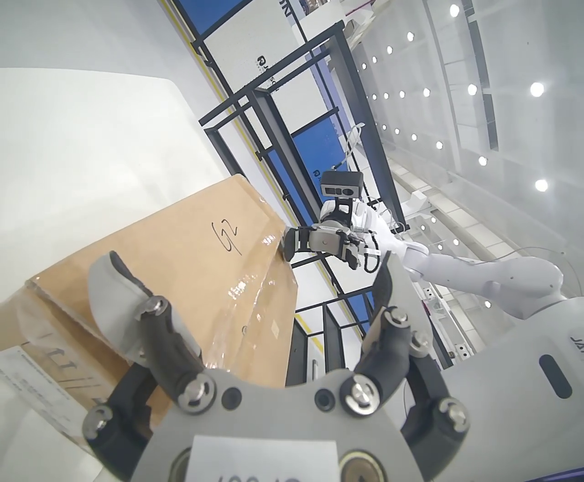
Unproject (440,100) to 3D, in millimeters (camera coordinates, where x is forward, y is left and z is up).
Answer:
(4209, -3288, 2958)

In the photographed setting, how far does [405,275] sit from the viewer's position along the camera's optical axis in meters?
0.103

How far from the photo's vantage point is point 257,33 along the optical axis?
88.11 inches

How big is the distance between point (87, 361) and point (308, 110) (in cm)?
312.4

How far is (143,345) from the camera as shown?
0.240 feet

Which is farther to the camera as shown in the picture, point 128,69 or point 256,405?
point 128,69

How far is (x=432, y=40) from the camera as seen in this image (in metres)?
3.623

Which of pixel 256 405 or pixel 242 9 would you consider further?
pixel 242 9

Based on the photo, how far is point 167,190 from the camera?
1.433 feet

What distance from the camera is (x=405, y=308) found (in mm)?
89

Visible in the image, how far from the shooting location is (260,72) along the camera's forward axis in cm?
244.2

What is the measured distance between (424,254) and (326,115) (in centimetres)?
266.4

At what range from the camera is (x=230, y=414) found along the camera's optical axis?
0.053 m

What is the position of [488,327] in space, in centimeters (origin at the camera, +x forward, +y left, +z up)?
(399.5, -408.9, -159.8)

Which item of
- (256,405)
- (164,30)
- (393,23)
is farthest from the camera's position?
(393,23)

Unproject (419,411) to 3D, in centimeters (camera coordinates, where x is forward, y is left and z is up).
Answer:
(6.8, -4.7, -5.5)

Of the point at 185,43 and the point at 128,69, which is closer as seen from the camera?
the point at 128,69

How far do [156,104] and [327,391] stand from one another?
0.642 m

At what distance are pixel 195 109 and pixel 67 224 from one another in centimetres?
215.5

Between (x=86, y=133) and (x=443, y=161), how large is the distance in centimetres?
647.1

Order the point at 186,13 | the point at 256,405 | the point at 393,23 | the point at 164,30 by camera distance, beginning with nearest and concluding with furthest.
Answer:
the point at 256,405
the point at 164,30
the point at 186,13
the point at 393,23

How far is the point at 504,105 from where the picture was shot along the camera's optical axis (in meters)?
3.283

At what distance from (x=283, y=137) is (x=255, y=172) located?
5.982ft
